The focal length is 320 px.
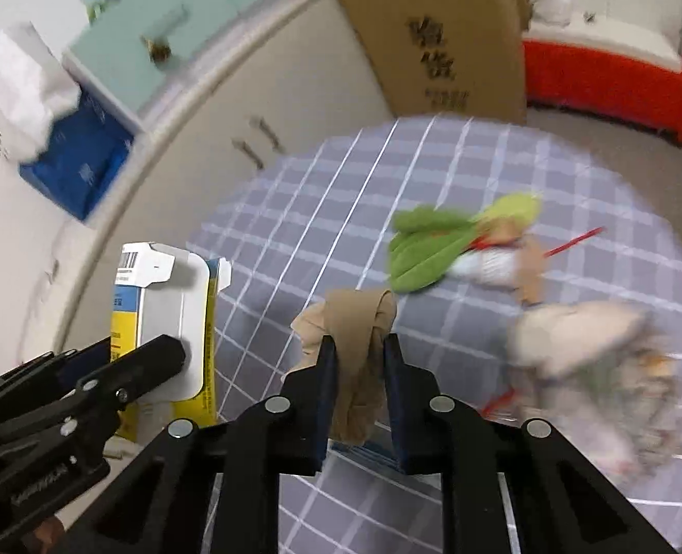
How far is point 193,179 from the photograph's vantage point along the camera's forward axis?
570 millimetres

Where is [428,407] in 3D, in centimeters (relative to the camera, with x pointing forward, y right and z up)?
(8.1, 2.4, -3.6)

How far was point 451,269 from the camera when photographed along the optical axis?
0.675 feet

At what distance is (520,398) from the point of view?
140mm

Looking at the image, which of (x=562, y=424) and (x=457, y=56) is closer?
(x=562, y=424)

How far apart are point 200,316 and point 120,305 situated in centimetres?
4.1

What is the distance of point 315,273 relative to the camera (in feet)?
0.901

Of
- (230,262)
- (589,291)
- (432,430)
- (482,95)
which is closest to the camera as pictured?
(432,430)

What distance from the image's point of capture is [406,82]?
0.869m

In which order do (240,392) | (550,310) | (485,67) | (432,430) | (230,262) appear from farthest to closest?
(485,67)
(230,262)
(240,392)
(550,310)
(432,430)

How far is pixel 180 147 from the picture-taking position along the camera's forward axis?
1.717 feet

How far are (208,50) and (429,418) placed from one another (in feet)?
2.687

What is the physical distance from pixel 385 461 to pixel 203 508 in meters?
0.154

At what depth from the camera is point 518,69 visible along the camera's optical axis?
0.681 m

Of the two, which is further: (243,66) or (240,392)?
(243,66)

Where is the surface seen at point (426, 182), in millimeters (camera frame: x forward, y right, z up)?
(262, 74, 82)

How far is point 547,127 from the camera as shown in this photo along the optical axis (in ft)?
3.216

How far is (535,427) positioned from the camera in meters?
0.065

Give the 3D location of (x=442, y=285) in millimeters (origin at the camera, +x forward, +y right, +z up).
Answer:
(220, 72, -6)

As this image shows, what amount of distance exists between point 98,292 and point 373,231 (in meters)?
0.519

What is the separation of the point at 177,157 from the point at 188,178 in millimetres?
50

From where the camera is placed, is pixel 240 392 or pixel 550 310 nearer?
pixel 550 310

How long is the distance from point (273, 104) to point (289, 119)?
0.218 feet
